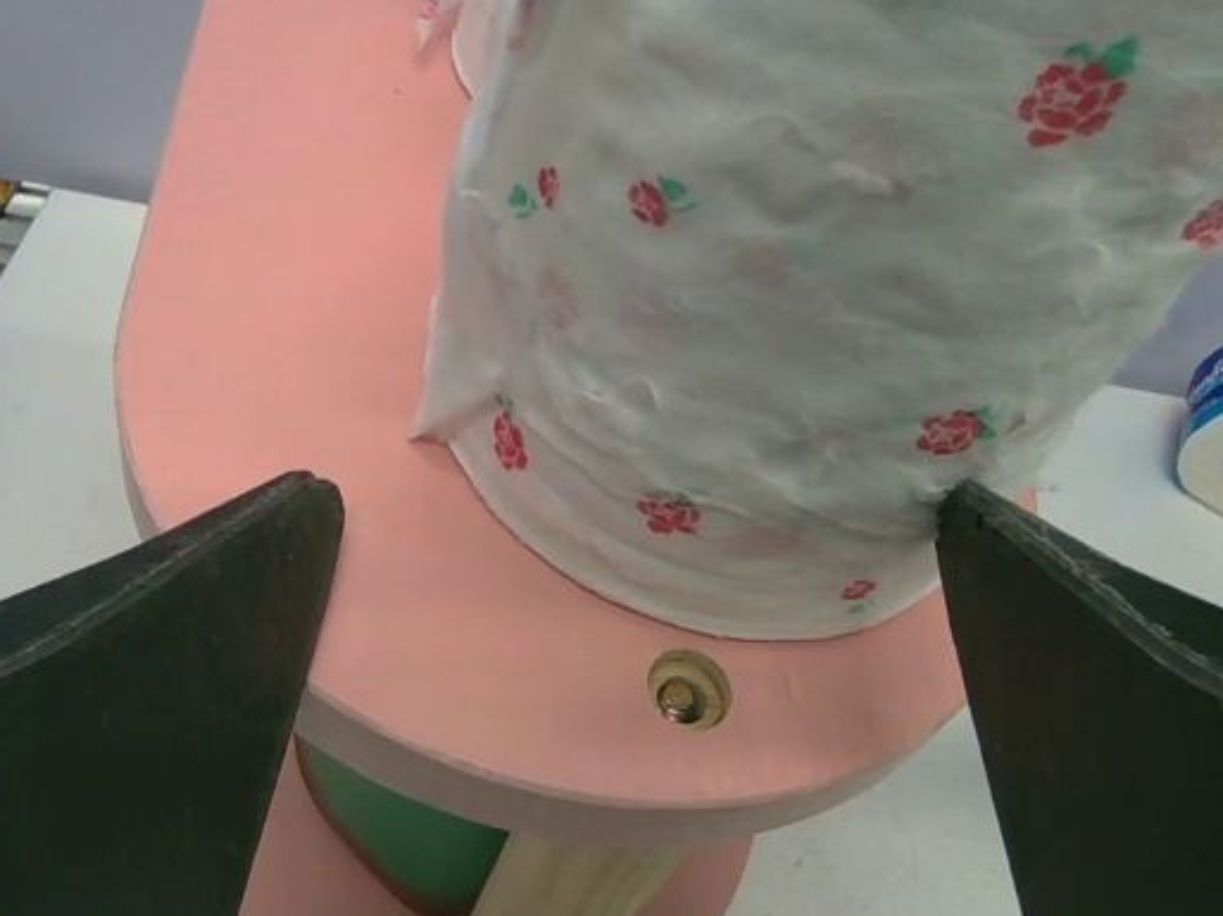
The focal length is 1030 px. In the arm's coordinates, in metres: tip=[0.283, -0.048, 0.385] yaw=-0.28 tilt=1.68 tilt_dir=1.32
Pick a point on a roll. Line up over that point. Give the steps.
Roll: at (936, 48)
Going straight down, the gripper lands at: (617, 533)
Offset right in the picture ~ 0.006 m
Offset up in the picture ~ -0.010 m (as if seen from straight overhead; perspective puts the point's pixel above the landing spot)
Picture right, in the arm's axes = (cos(yaw), sin(yaw)) = (cos(-0.28), sin(-0.28)) = (0.961, -0.276)
Picture up, in the arm's axes = (-sin(yaw), cos(yaw)) = (0.276, 0.961)
Move = offset right * picture right + offset up * picture up = 0.006 * (0.961, -0.276) + (-0.010) * (0.276, 0.961) = (0.003, -0.011) m
Target = tip + move = (0.283, -0.048) + (0.003, -0.011) = (0.286, -0.059) m
Distance to move = sqrt(0.003**2 + (-0.011)**2) = 0.011 m
Lined up before moving (within 0.02 m)? 0.011 < 0.02, so yes
